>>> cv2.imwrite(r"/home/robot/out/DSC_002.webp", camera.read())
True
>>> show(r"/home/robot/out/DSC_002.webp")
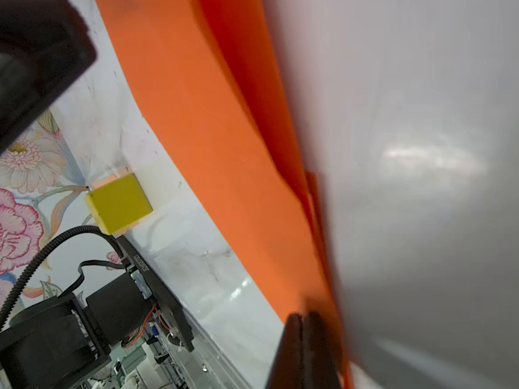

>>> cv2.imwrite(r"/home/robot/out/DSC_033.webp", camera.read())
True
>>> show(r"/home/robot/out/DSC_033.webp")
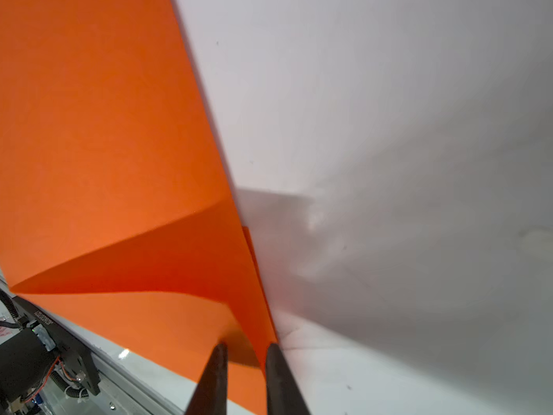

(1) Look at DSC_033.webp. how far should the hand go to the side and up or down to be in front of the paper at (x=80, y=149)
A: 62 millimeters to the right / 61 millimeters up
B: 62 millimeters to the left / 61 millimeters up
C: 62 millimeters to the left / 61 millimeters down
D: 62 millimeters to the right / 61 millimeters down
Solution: B
